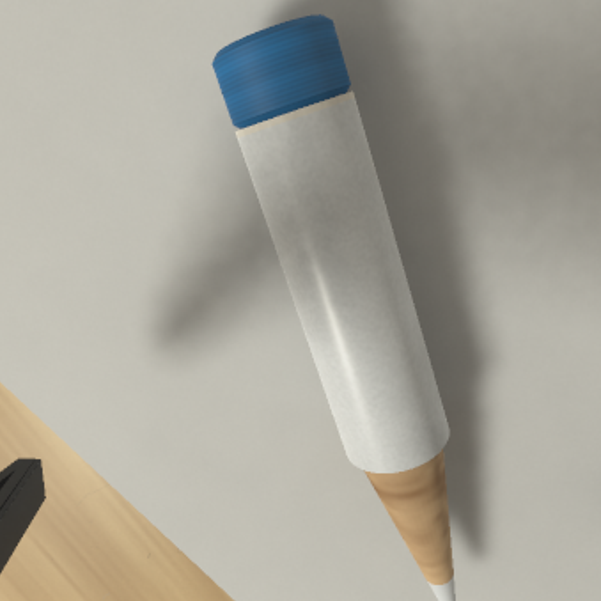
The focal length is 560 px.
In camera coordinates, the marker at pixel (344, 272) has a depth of 8.1 centimeters.
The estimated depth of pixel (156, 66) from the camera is 9.3 centimeters.
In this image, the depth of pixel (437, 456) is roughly 9.6 centimeters.
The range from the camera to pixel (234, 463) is 12.2 centimeters.
